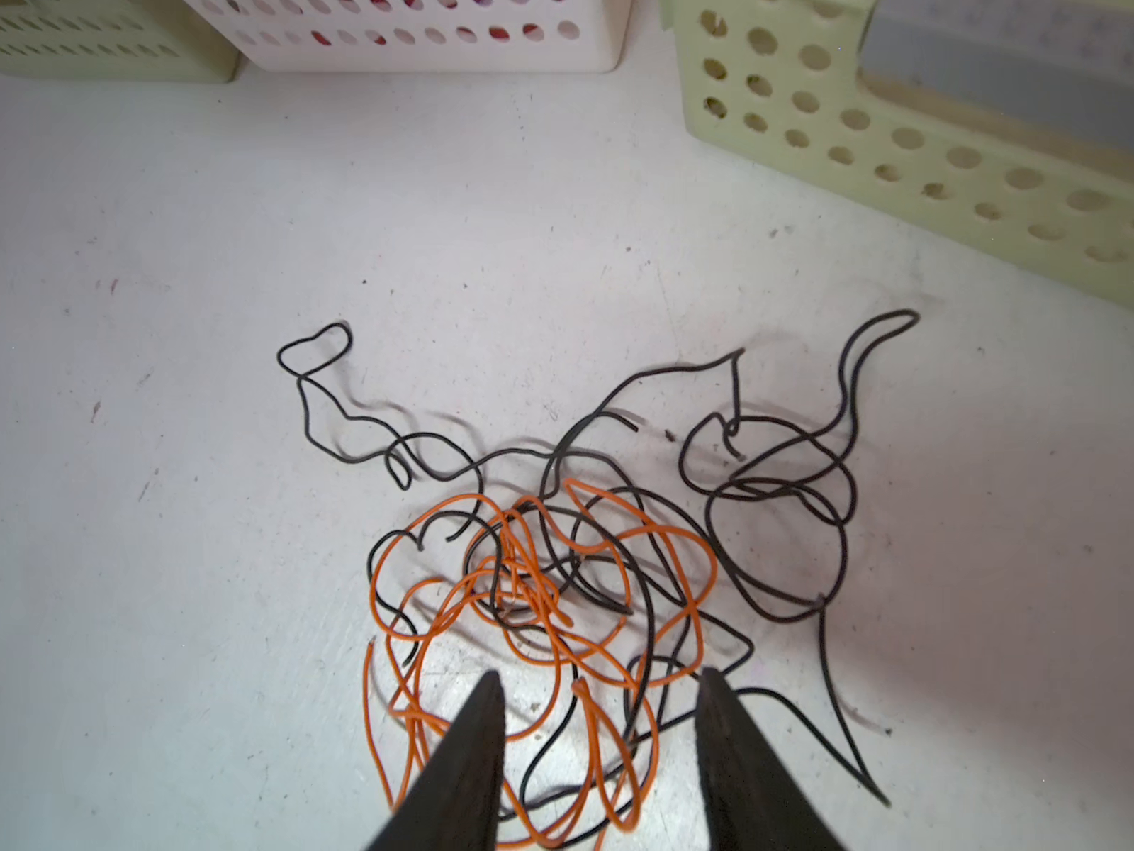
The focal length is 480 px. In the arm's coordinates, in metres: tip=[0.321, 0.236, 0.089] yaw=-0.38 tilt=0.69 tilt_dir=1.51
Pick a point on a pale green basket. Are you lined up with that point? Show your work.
Pale green basket: at (82, 40)
Going straight down, the gripper lands at: (641, 617)
Error right in the image ~ -0.271 m
Error up in the image ~ 0.256 m
Image right, in the arm's axes = (cos(yaw), sin(yaw)) = (cos(-0.38), sin(-0.38)) = (0.929, -0.371)
Image up, in the arm's axes = (-sin(yaw), cos(yaw)) = (0.371, 0.929)
Move = error right * image right + error up * image up = -0.271 * (0.929, -0.371) + 0.256 * (0.371, 0.929) = (-0.157, 0.338) m
Goal = tip + move = (0.321, 0.236) + (-0.157, 0.338) = (0.164, 0.574) m
Length of the move = sqrt((-0.157)**2 + 0.338**2) = 0.373 m
Lined up (within 0.02 m)? 0.373 >= 0.02, so no
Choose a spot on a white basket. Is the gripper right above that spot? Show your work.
White basket: at (290, 33)
Going straight down, the gripper lands at: (641, 617)
Error right in the image ~ -0.146 m
Error up in the image ~ 0.231 m
Image right, in the arm's axes = (cos(yaw), sin(yaw)) = (cos(-0.38), sin(-0.38)) = (0.929, -0.371)
Image up, in the arm's axes = (-sin(yaw), cos(yaw)) = (0.371, 0.929)
Move = error right * image right + error up * image up = -0.146 * (0.929, -0.371) + 0.231 * (0.371, 0.929) = (-0.050, 0.269) m
Goal = tip + move = (0.321, 0.236) + (-0.050, 0.269) = (0.271, 0.505) m
Length of the move = sqrt((-0.050)**2 + 0.269**2) = 0.274 m
Lined up (within 0.02 m)? 0.274 >= 0.02, so no
